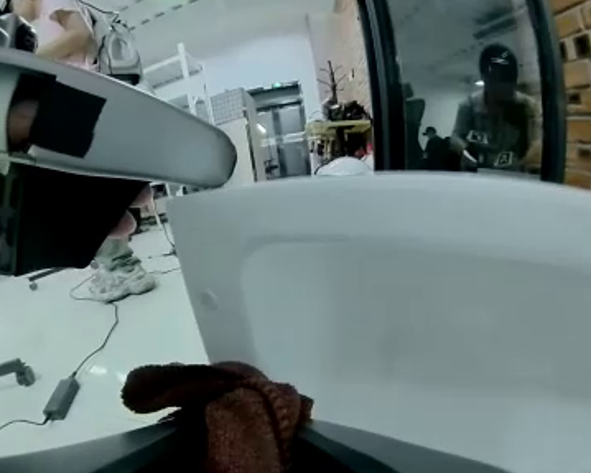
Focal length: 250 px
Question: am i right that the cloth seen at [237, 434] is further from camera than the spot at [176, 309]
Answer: no

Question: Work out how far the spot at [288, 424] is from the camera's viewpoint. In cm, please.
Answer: 7.3 centimetres

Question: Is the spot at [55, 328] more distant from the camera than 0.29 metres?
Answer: yes

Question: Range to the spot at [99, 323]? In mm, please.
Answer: 689 millimetres

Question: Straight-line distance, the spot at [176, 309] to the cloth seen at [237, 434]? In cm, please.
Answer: 83.6 centimetres

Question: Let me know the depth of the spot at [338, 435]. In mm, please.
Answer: 69 millimetres

